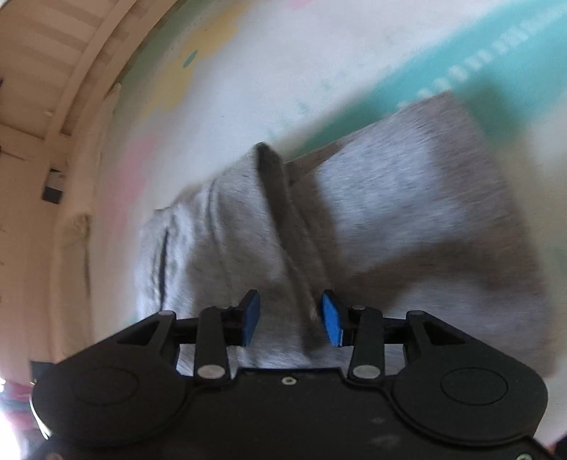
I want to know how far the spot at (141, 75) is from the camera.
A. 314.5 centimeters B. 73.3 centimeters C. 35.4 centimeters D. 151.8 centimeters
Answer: B. 73.3 centimeters
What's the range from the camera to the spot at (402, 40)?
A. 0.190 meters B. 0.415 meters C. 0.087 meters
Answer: A. 0.190 meters
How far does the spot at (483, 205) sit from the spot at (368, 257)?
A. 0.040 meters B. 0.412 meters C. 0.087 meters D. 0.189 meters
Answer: C. 0.087 meters
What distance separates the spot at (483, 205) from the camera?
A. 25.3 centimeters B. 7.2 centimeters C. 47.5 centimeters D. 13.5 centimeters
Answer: D. 13.5 centimeters
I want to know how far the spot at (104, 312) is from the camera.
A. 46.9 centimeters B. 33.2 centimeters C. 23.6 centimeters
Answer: A. 46.9 centimeters
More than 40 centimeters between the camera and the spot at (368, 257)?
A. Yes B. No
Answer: B. No
